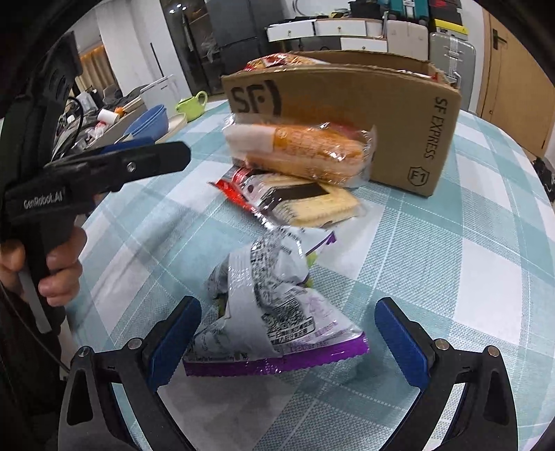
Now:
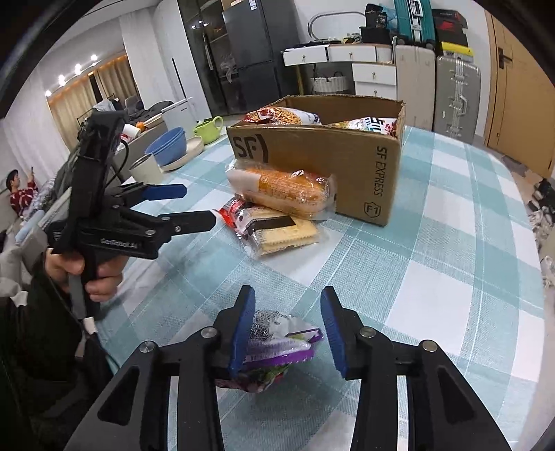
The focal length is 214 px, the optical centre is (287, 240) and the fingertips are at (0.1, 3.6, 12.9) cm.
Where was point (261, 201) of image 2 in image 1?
[276, 165]
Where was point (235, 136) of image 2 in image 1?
[234, 87]
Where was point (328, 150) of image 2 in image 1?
[366, 98]
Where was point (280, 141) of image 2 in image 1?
[298, 87]
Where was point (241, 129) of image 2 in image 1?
[244, 76]
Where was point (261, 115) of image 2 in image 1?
[267, 62]
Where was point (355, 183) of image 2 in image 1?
[400, 142]
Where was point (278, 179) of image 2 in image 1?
[301, 133]
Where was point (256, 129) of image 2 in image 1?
[266, 74]
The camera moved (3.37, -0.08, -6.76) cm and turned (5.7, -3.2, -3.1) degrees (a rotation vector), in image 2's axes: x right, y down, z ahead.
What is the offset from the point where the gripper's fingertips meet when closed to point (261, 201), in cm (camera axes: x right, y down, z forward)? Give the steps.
In image 1: (276, 165)
Lens distortion: small
Corrected for the turn = (276, 165) rotated by (-5.7, 3.2, 3.1) degrees = (291, 188)
Parallax in x = 291 - 261 = 30 px
Pixels from centre = 291 - 287 = 4 px
Depth = (focal length * move right - pixels from centre * move ahead) / parallax = (214 * 3.37 - 4 * (-6.76)) / 30 = (721.18 - (-27.04)) / 30 = 748.22 / 30 = 24.9 cm
Right of the camera ≈ -3.0 cm
Down from the camera ≈ -4.7 cm
From the fingertips = (right, down, depth) - fingertips = (-3.0, -4.7, 24.9) - (0.1, 3.6, 12.9) = (-3.1, -8.3, 12.0) cm
Between the fingers? no
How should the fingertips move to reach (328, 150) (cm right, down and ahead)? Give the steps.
In image 1: (366, 98)
Lens distortion: too large to triangulate
Depth by eye ≈ 19.7 cm
Right of the camera ≈ 4.1 cm
Down from the camera ≈ -9.1 cm
From the fingertips = (right, down, depth) - fingertips = (4.1, -9.1, 19.7) - (0.1, 3.6, 12.9) = (4.0, -12.7, 6.8) cm
Between the fingers? no
